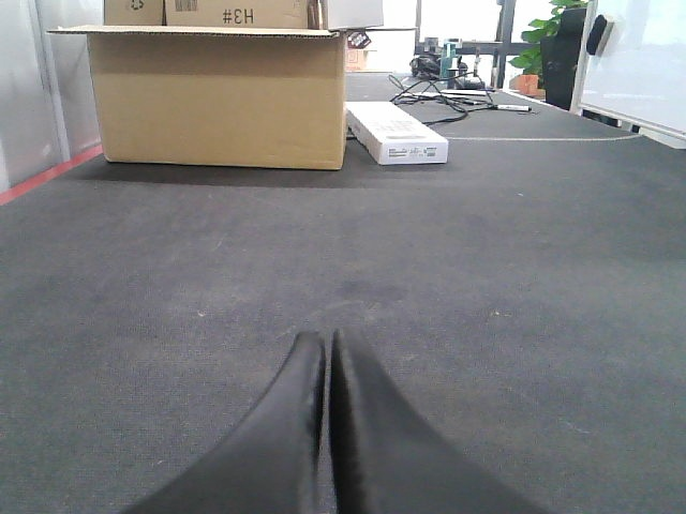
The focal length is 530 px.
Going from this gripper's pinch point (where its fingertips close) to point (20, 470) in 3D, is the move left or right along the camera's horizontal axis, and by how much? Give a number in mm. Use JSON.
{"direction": "left", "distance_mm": 188}

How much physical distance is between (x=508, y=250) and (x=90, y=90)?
99.4cm

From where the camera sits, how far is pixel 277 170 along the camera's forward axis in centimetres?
100.1

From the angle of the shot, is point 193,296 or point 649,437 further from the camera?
point 193,296

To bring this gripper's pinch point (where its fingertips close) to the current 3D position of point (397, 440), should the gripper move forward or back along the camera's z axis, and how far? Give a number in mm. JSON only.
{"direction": "back", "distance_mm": 45}

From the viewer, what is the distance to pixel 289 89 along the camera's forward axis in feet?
3.108

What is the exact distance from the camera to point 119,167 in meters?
1.000

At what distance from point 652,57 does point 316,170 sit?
0.974 meters

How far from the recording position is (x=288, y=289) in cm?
54.7

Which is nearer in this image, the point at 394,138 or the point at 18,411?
the point at 18,411

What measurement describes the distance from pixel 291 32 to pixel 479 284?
525 mm

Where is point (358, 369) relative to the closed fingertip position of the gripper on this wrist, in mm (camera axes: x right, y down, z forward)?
(5, -5, -23)

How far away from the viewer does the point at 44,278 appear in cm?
56.6

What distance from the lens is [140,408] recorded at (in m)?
0.377

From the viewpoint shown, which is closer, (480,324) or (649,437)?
(649,437)

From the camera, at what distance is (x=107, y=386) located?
40.0 cm

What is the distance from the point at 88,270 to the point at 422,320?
14.43 inches

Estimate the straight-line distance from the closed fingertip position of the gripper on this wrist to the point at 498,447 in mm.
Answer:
272

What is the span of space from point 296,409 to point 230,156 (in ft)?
3.124

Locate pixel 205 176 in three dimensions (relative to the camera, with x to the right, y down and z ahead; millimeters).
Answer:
(-225, -103, 951)

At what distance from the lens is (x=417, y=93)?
2.169 m

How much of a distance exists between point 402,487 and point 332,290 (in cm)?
48.4

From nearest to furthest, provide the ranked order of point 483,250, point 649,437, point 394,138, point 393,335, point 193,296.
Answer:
point 649,437, point 393,335, point 193,296, point 483,250, point 394,138

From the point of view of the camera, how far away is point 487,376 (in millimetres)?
415

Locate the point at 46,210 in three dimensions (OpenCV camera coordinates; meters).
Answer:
(-0.410, -0.034, 0.772)

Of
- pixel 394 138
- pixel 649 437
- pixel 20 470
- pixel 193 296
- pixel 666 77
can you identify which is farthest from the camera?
pixel 666 77

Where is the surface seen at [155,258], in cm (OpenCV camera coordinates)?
(-20.3, 2.9, 61.8)
